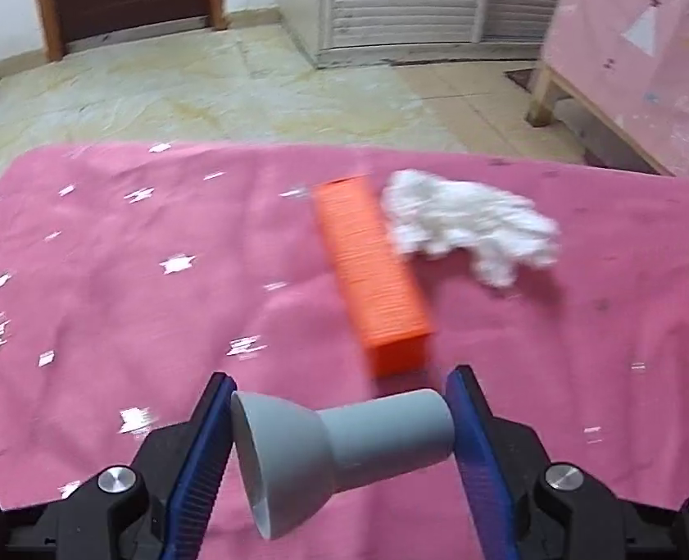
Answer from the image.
what's the real distance pixel [226, 386] to pixel [512, 44]
Report lengths in inches. Tell me briefly.
Somewhere around 97.5 in.
Depth reading at pixel [251, 470]? Report lengths in inches. Tell me briefly.
3.7 in or so.
Give me the range from the camera to pixel [514, 150]. Report lengths in inches. Tell me briefly.
65.1 in, roughly.
I'd like the distance from the camera to pixel [226, 386]. Report lengths in inches. Tell me briefly.
The depth is 4.2 in.
